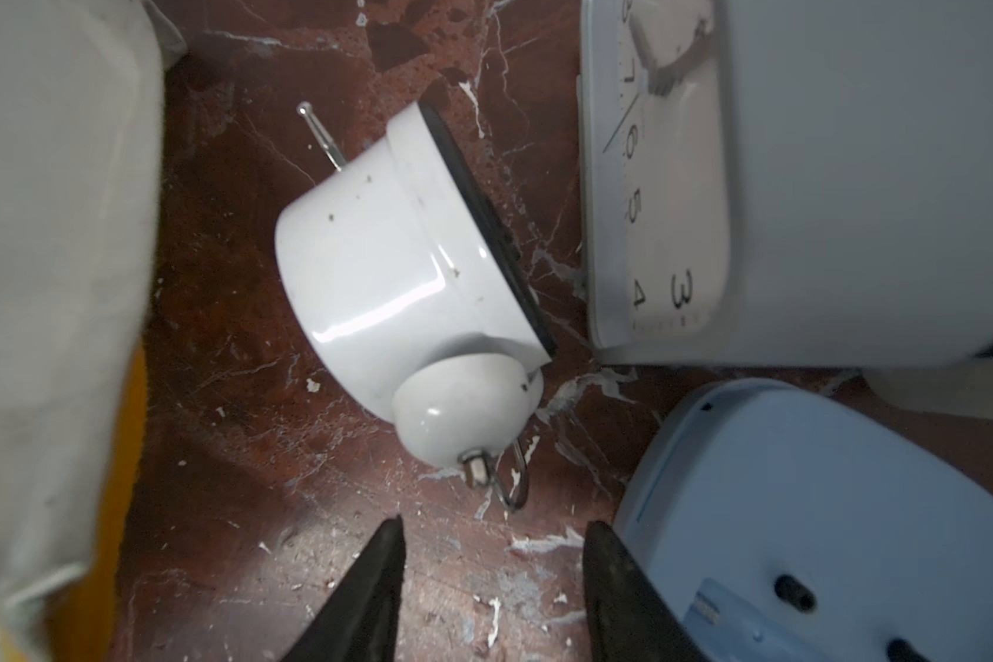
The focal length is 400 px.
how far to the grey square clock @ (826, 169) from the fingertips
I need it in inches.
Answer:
3.6
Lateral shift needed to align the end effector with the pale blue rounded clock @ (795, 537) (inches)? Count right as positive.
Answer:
3.2
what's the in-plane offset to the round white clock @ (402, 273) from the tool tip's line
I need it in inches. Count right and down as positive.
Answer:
(-0.8, -2.2)
